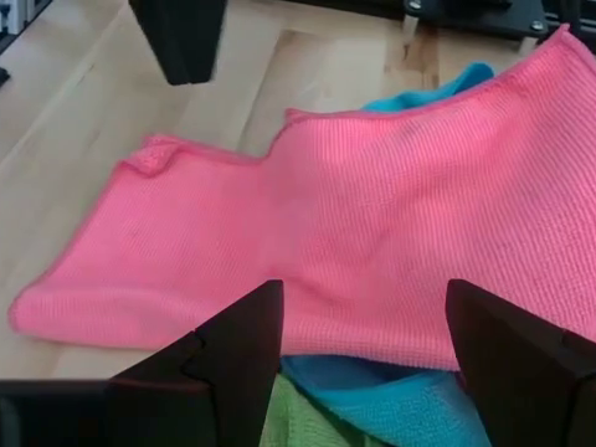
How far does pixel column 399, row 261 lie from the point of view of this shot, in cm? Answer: 17.5 centimetres
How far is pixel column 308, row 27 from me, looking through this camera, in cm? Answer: 35.6 centimetres
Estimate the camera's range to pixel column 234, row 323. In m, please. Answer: 0.078 metres
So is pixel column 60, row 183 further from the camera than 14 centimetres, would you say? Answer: yep
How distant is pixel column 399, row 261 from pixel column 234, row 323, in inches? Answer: 4.4 inches
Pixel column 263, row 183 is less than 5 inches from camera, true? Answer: nope
